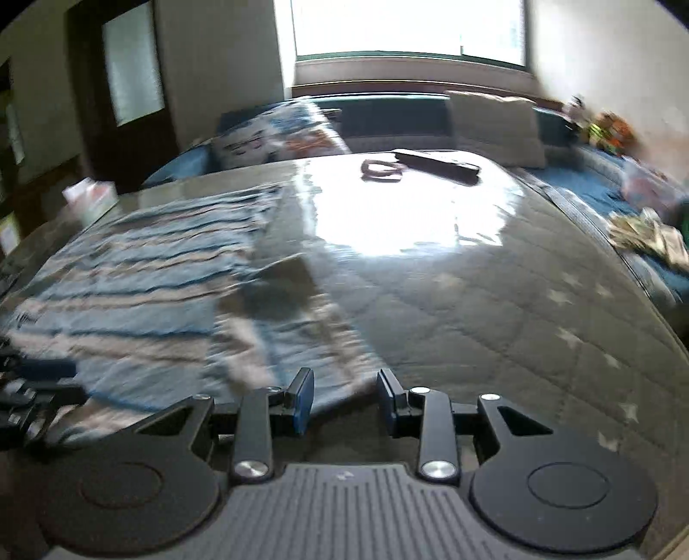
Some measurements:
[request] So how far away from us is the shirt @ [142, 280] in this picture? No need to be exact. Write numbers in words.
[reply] thirty-one centimetres
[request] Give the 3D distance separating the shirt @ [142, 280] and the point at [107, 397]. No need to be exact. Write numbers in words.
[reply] sixteen centimetres
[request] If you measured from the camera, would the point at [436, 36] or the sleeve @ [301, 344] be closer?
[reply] the sleeve @ [301, 344]
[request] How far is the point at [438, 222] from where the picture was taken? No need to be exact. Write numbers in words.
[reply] thirty-five centimetres
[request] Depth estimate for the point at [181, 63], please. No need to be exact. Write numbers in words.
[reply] one hundred forty-seven centimetres
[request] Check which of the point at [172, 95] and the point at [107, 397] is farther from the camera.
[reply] the point at [172, 95]
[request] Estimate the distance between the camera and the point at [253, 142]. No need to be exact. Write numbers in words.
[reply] one hundred forty-seven centimetres
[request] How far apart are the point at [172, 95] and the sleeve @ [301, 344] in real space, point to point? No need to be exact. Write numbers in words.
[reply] two hundred twenty-seven centimetres
